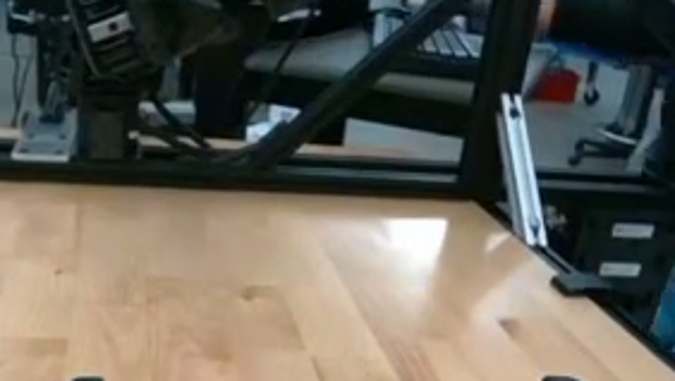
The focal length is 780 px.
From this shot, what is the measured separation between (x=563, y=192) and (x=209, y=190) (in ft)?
1.158

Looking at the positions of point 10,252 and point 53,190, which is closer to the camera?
point 10,252

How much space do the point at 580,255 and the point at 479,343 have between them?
0.365 metres

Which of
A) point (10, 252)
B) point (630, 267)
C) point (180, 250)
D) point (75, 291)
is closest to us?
point (75, 291)

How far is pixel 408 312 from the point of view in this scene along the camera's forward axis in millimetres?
530

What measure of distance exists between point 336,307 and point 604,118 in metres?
4.991

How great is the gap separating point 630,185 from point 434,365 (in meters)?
0.456

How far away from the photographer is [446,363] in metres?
0.470

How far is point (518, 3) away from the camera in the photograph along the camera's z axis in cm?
73.3

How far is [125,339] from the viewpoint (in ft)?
1.439

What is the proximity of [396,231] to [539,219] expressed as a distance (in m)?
0.130

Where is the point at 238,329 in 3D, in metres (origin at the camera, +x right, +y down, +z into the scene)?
(-0.062, 0.086, 0.472)

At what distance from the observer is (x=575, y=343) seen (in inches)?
20.38

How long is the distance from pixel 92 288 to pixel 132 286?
0.027 m

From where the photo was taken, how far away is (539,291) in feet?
1.951

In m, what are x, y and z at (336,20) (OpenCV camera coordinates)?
(-0.007, -0.267, 1.292)

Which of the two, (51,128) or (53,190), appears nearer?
(53,190)

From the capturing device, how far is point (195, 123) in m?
1.060

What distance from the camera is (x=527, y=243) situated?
2.277 feet

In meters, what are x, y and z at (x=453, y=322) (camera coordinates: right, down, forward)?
(0.076, 0.089, 0.523)

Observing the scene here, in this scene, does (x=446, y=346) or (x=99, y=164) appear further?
(x=99, y=164)

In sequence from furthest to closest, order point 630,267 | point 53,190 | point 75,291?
1. point 630,267
2. point 53,190
3. point 75,291

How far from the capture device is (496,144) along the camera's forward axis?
773 millimetres
